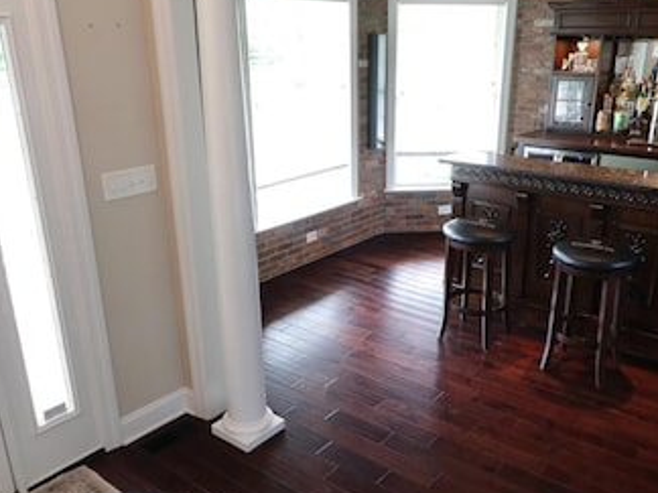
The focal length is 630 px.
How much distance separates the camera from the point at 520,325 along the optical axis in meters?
4.41

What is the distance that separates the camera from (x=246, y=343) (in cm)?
313

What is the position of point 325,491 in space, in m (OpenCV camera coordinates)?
(-0.01, 1.15, 2.87)

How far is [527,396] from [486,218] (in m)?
1.37

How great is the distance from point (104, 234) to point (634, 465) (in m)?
2.79

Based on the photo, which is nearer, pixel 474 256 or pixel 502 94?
pixel 474 256

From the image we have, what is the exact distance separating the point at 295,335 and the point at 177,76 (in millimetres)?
2102

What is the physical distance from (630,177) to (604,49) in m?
2.67

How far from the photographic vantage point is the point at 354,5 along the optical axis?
5.72m

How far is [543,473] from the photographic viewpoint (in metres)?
2.93

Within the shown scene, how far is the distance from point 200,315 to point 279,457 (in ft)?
2.78

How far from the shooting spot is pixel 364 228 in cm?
649

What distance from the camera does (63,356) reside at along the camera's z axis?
2.98 m

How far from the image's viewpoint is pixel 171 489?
9.61 feet

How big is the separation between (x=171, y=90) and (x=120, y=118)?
0.88ft

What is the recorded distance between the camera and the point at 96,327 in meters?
3.03

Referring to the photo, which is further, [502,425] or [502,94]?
[502,94]

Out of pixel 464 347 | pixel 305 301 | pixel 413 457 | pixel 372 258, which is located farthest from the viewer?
pixel 372 258

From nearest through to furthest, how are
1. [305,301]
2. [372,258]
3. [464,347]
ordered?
[464,347]
[305,301]
[372,258]

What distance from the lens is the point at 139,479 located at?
9.87ft

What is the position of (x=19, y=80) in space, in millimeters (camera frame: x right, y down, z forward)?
(-1246, -666, 2614)

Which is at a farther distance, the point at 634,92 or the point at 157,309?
the point at 634,92

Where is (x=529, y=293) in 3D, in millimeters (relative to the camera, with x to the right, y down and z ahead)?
(1422, 338, 4361)
